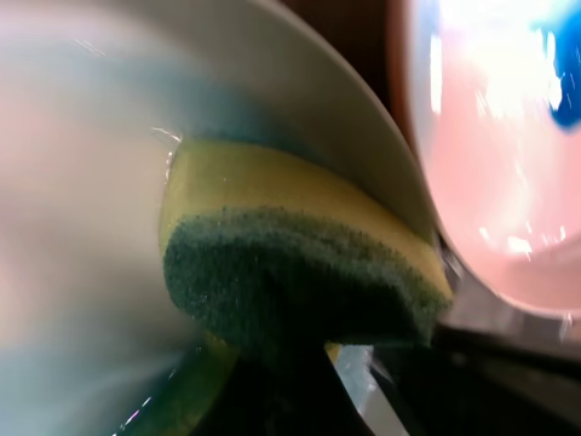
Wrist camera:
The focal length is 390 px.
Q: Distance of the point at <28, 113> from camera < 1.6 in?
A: no
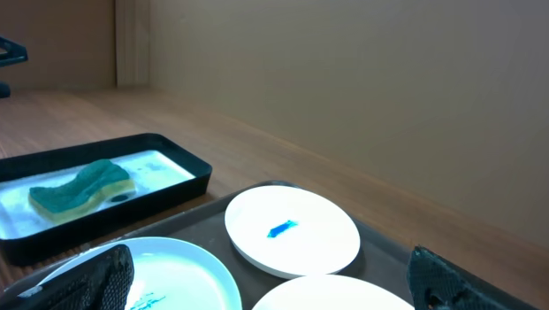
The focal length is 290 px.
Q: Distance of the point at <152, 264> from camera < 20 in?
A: yes
